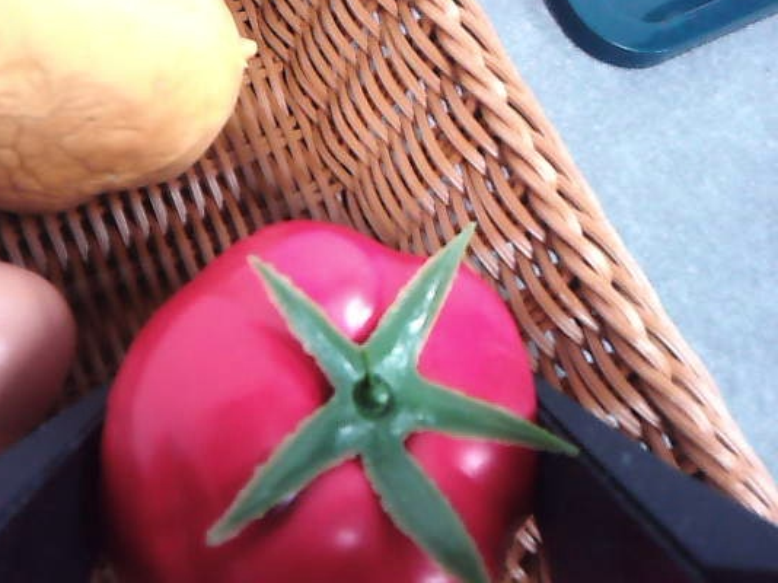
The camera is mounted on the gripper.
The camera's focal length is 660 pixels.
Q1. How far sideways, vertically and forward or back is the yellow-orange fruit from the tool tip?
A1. Estimate: 6 centimeters to the left, 6 centimeters up and 3 centimeters forward.

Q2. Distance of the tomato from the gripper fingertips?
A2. The gap is 4 centimeters.

